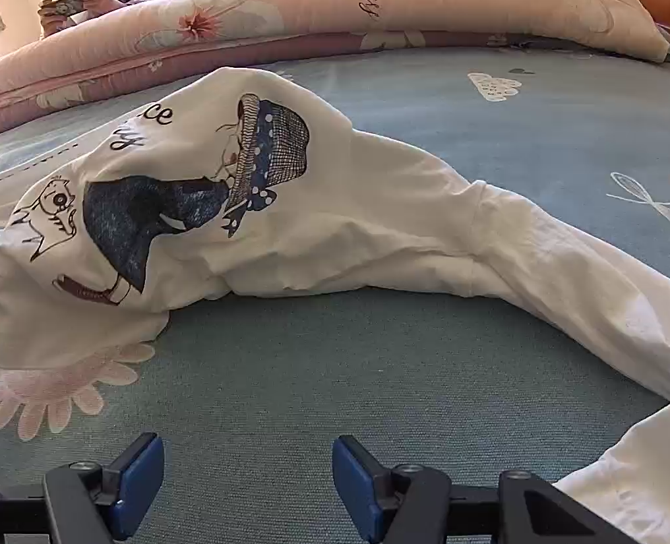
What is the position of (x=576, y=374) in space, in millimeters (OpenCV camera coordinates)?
(124, 47, 224)

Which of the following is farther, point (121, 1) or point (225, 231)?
point (121, 1)

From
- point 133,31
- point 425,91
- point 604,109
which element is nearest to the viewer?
point 604,109

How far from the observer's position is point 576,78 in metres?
0.636

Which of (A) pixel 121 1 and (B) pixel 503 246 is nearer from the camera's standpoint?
(B) pixel 503 246

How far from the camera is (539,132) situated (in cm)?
46.9

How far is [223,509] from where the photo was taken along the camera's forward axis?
18.7cm

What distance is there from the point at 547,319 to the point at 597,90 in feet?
1.667

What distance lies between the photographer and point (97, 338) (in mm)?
265

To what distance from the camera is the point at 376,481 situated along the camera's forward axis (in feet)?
0.299

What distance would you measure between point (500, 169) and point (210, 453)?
1.087 feet

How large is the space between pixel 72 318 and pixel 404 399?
0.187m

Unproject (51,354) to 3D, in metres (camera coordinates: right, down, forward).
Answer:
(-0.166, 0.046, 0.251)

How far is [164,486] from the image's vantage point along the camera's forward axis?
19.7cm

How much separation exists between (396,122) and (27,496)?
51.0cm

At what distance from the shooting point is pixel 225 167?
0.766ft

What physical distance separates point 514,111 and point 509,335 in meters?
0.366

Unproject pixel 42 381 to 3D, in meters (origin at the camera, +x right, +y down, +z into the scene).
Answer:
(-0.180, 0.065, 0.260)

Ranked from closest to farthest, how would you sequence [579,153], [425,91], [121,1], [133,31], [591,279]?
[591,279]
[579,153]
[425,91]
[133,31]
[121,1]

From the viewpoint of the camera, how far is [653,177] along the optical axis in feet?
1.258

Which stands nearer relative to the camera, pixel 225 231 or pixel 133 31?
pixel 225 231

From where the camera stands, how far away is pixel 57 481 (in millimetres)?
76

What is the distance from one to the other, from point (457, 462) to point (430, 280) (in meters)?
0.109
